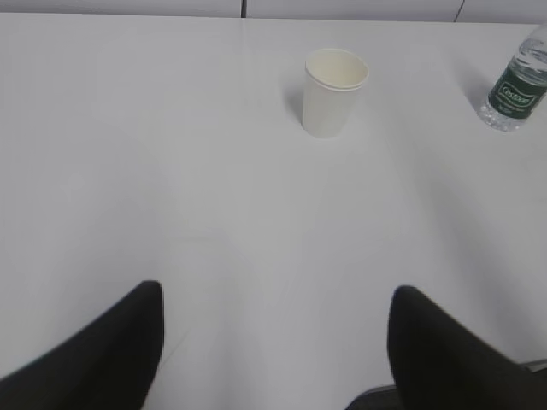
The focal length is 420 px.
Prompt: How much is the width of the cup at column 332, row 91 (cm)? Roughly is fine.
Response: Roughly 6 cm

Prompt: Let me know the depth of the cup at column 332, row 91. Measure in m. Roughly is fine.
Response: Roughly 0.45 m

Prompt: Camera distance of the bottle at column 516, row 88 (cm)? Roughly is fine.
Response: Roughly 52 cm

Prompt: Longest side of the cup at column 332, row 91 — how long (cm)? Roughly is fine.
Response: Roughly 10 cm

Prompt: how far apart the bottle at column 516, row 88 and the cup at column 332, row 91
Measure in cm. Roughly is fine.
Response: Roughly 25 cm

